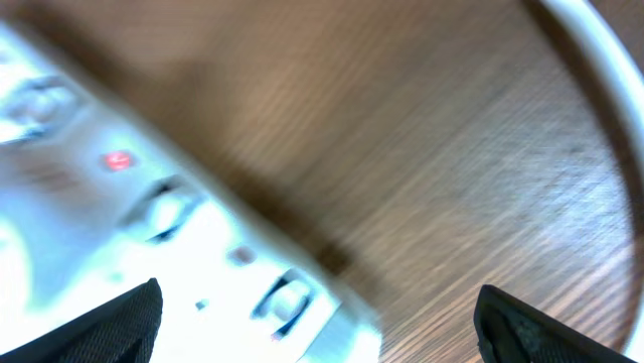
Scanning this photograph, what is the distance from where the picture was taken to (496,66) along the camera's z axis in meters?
0.12

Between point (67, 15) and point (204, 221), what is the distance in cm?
9.7

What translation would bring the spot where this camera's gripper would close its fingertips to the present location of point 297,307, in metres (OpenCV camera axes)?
(-0.008, 0.011, 0.024)

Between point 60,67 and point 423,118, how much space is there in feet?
0.45

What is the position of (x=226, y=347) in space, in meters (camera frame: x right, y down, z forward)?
(-0.034, 0.062, 0.121)

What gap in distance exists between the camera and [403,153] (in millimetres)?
127

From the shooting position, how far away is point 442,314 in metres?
0.14

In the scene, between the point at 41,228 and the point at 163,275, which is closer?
the point at 41,228

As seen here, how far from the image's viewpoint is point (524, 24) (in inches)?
4.57

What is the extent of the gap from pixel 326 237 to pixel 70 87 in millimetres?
109

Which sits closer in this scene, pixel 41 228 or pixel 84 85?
pixel 41 228

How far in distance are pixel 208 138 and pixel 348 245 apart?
72 millimetres

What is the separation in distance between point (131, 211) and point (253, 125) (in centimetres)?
5.3

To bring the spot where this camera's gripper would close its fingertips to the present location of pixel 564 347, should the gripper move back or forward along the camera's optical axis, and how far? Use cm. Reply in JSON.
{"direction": "back", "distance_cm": 3.3}

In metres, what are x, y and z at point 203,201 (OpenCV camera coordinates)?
(-0.042, 0.007, 0.118)

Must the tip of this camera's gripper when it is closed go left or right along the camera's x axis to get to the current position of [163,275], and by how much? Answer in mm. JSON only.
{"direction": "left", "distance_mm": 55}

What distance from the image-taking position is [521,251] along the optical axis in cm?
13.1

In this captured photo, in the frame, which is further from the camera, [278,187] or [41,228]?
[278,187]

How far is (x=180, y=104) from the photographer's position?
129mm

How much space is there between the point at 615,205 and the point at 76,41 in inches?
8.66

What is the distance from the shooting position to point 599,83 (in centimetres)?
11.8

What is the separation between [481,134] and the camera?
0.12m

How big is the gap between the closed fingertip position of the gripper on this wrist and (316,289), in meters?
0.03

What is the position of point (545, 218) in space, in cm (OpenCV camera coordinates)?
(9.0, 1.5, 12.8)

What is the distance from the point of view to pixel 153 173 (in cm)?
11.6
